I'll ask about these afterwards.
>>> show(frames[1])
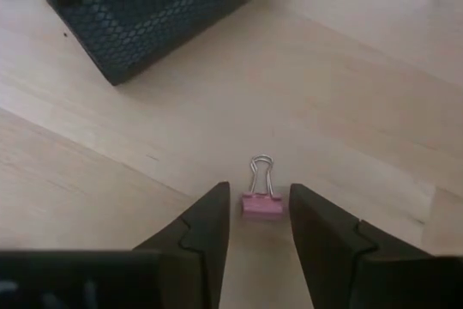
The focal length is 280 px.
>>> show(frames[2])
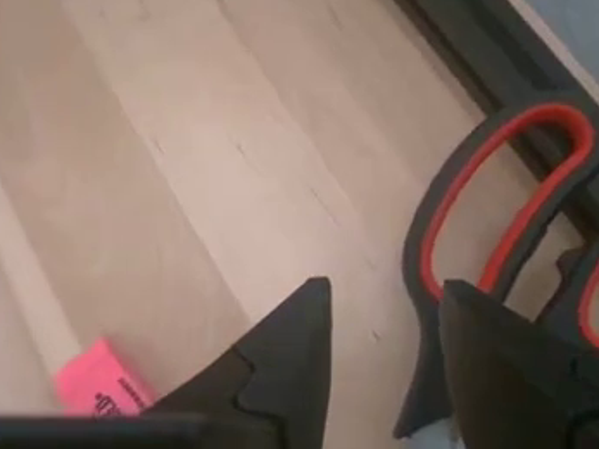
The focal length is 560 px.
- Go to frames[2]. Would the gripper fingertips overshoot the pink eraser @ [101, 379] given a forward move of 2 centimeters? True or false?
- false
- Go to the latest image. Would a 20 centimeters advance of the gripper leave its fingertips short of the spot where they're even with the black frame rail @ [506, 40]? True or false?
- false
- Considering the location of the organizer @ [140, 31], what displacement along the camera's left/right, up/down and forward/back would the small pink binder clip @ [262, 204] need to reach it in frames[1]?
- left 4.7 centimeters; up 6.6 centimeters; back 0.3 centimeters
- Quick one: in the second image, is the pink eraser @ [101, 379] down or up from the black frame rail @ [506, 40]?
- down
